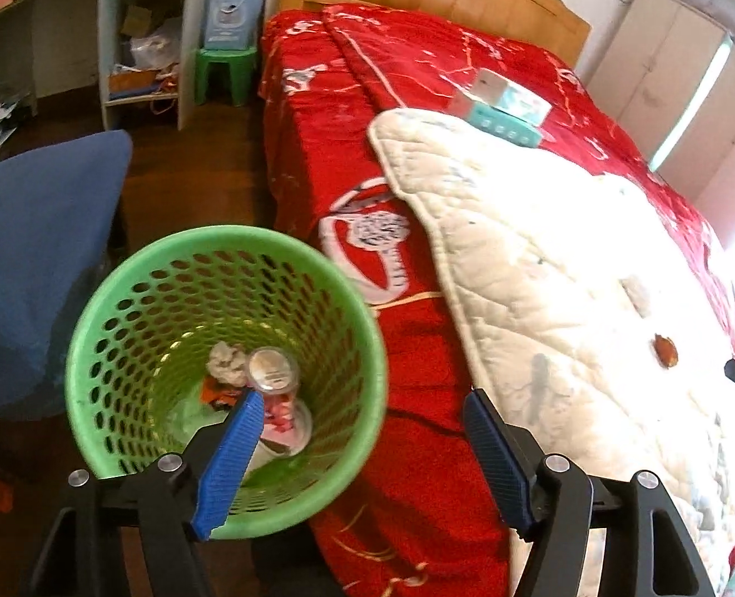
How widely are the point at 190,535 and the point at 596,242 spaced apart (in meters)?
0.48

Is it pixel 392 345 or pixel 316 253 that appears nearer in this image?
pixel 392 345

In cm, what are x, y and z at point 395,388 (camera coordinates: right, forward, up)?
(2.2, 26.1, -7.0)

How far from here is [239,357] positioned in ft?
1.40

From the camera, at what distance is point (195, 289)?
0.34 m

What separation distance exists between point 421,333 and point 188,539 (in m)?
0.25

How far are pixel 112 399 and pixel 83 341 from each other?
0.213ft

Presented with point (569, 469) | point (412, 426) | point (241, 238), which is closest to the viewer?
point (569, 469)

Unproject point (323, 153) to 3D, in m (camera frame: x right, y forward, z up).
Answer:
(-0.060, 0.446, 0.202)

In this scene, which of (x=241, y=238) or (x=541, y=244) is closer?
(x=541, y=244)

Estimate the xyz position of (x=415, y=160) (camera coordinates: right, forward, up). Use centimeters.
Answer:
(5.5, 36.8, 15.7)

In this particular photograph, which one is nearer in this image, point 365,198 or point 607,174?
point 365,198

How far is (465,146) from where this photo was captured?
0.39 m

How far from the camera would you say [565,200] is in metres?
0.40

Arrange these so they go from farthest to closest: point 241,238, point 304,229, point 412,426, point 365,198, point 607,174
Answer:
point 607,174 → point 304,229 → point 365,198 → point 241,238 → point 412,426

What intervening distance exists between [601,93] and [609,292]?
234.8 centimetres

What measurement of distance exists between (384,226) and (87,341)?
30.9 centimetres

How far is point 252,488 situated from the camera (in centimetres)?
34.7

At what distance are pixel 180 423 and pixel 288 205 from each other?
0.38 m

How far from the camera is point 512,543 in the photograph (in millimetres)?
159

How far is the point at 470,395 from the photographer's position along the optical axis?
0.357 feet

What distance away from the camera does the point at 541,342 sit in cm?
22.0

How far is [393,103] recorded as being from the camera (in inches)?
18.77
